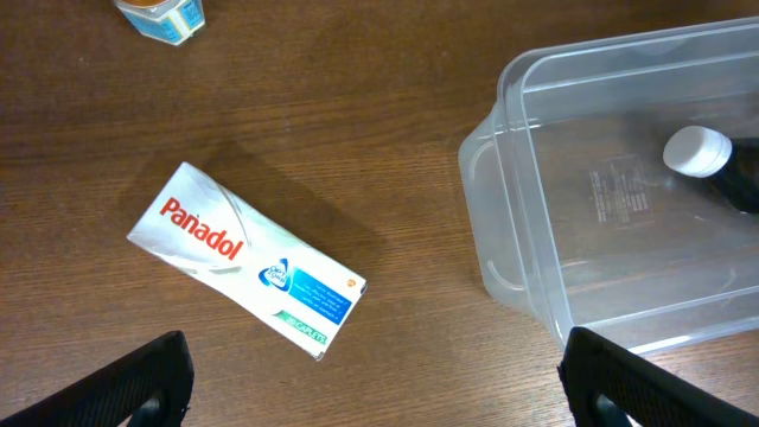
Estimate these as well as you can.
Prompt: How far is the dark bottle from the end of the gripper fingers?
(A) 28 millimetres (B) 59 millimetres (C) 124 millimetres (D) 261 millimetres
Response: D

